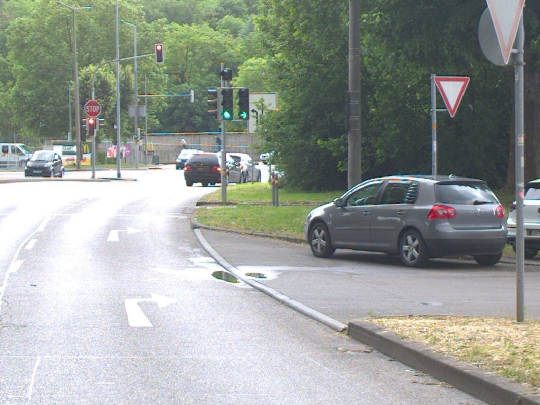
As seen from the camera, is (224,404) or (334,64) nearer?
(224,404)

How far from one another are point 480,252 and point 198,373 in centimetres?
1440

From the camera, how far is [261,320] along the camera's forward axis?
19372 millimetres

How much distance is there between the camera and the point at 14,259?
29190mm

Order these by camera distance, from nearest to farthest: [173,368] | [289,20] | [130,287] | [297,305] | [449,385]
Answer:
[449,385] → [173,368] → [297,305] → [130,287] → [289,20]

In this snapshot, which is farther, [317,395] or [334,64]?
[334,64]

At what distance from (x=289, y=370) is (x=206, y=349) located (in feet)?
5.49

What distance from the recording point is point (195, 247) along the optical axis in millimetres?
32988

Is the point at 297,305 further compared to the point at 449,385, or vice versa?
the point at 297,305

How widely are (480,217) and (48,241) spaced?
947cm

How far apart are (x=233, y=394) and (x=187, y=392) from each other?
1.18 ft

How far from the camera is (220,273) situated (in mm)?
27008

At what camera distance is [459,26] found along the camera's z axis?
36731 millimetres

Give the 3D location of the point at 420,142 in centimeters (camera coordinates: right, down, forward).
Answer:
(501, -200, 5817)

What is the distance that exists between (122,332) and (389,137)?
3961 cm

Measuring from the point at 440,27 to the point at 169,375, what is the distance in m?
24.0

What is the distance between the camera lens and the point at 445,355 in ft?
46.8

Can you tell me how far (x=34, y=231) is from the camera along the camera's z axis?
122 feet

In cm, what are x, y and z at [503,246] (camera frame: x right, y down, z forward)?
(375, 71, 2816)

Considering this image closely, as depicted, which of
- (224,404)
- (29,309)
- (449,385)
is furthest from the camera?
(29,309)

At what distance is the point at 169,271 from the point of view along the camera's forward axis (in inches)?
1089

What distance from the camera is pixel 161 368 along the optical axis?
14497 millimetres

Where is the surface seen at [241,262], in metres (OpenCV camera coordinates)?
(-0.47, 0.99, 28.82)
